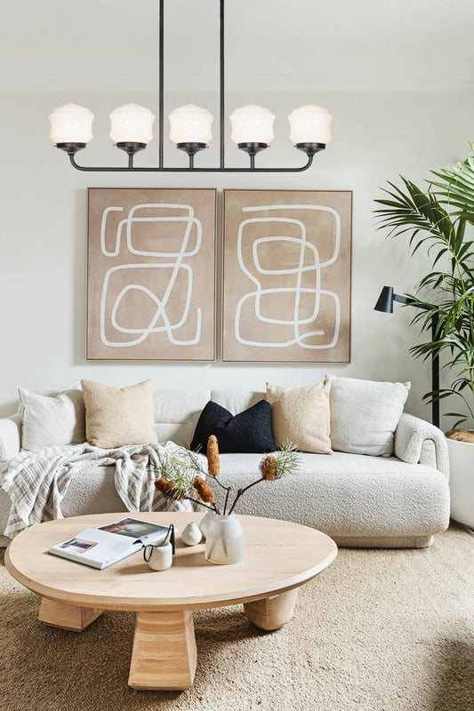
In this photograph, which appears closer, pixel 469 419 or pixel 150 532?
pixel 150 532

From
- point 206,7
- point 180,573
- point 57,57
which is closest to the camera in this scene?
point 180,573

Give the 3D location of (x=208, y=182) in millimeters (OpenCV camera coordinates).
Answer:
(-184, -1119, 4113)

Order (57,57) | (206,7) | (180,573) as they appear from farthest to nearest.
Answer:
(57,57), (206,7), (180,573)

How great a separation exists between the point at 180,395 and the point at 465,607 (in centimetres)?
200

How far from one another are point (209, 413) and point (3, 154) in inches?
85.0

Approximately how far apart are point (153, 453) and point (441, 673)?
1710 millimetres

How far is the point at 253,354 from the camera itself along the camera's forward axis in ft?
13.5

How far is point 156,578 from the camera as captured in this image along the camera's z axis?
1969 millimetres

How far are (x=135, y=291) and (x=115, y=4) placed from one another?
5.32 feet

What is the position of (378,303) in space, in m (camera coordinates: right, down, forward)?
(0.83, -0.31, 3.75)

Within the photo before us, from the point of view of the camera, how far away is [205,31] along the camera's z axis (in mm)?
3539

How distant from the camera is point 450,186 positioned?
3314mm

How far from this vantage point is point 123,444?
3.55 metres

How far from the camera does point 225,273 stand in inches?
161

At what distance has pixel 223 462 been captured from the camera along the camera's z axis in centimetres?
327

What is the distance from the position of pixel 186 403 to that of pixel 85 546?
68.6 inches

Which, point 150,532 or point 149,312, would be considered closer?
point 150,532

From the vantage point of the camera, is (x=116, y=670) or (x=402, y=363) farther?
(x=402, y=363)

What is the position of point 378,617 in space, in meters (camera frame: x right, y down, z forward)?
(0.55, 1.02, 2.47)

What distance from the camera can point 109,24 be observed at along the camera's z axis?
11.3 ft

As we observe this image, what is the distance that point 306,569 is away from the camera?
6.67 ft

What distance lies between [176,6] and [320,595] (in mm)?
2924
